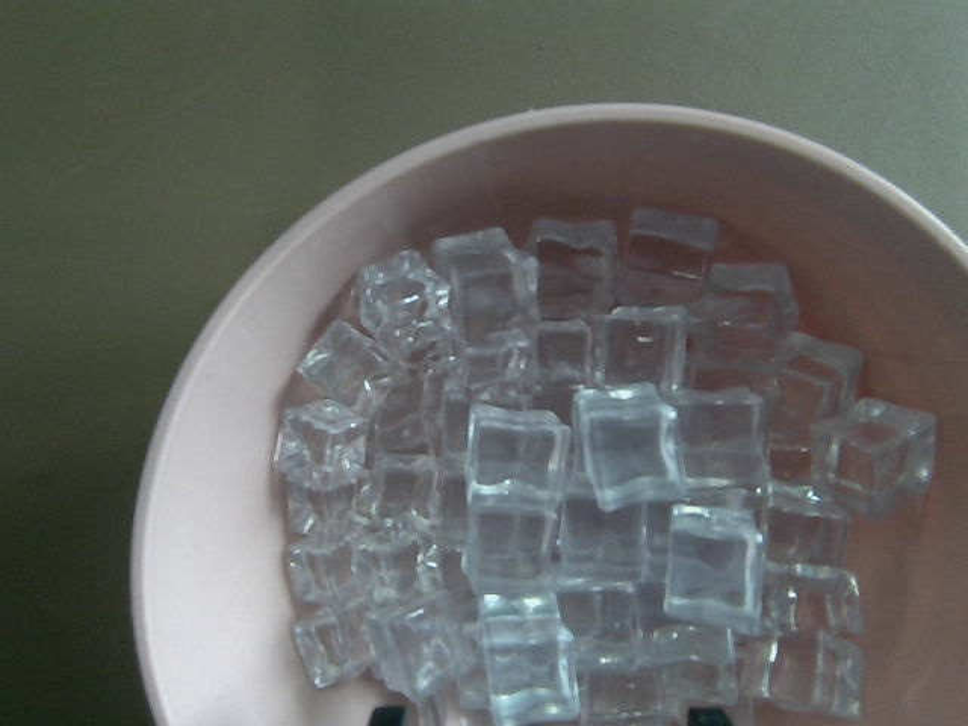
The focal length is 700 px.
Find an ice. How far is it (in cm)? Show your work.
Position in the image: (874, 449)
Opposite edges: (869, 516), (874, 400)
Apparent size = √((874 − 869)² + (516 − 400)²) = 116 px
Real size ≈ 3.0 cm
Depth = focal length × real size / apparent size = 700 × 3.0 / 116 = 18.1 cm
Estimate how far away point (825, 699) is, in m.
0.195
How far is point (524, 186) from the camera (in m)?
0.169
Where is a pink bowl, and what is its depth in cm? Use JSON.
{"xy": [879, 268], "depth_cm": 15.7}
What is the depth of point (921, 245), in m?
0.142
